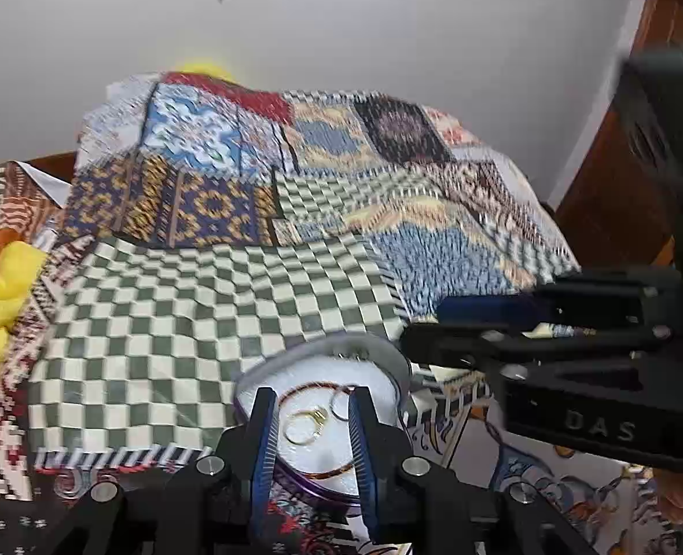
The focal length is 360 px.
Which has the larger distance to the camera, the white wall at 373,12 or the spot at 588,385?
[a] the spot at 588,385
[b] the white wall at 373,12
[b] the white wall at 373,12
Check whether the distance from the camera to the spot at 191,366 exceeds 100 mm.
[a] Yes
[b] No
[a] Yes
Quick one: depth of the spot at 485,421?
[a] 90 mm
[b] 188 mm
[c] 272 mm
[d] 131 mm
[b] 188 mm
